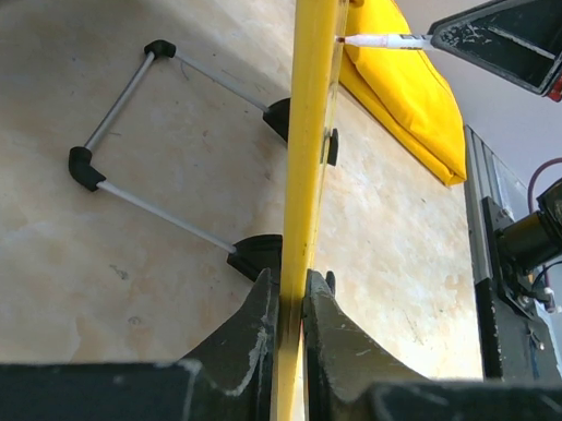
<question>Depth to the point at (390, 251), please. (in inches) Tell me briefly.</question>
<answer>The camera is separated from the point at (390, 251) by 16.5 in.</answer>
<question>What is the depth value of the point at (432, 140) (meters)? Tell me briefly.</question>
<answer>The distance from the camera to the point at (432, 140) is 0.583 m.</answer>
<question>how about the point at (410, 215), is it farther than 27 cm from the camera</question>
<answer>yes</answer>
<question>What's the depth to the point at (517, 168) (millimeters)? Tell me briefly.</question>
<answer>Relative to the camera, the point at (517, 168) sits at a depth of 859 mm.</answer>
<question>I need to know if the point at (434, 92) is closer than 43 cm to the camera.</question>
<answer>no</answer>
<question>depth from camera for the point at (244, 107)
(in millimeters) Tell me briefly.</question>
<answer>Looking through the camera, the point at (244, 107) is about 390 mm away.</answer>
